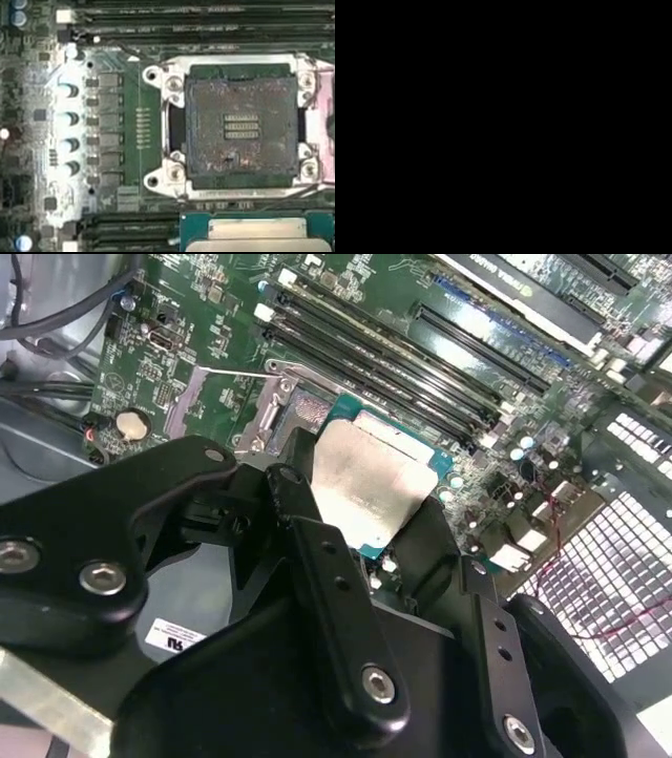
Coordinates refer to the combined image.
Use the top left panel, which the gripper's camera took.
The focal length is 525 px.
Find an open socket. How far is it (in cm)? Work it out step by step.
Position in the image: (236, 126)
Endpoints: (161, 128), (326, 126)
Size in pixels = √((326 − 161)² + (128 − 126)²) = 165 px
True size ≈ 8.6 cm
Distance = focal length × true size ÷ size in pixels = 525 × 8.6 ÷ 165 = 27.4 cm
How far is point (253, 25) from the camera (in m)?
0.28
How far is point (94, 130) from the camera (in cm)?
27.6
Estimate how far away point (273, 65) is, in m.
0.28
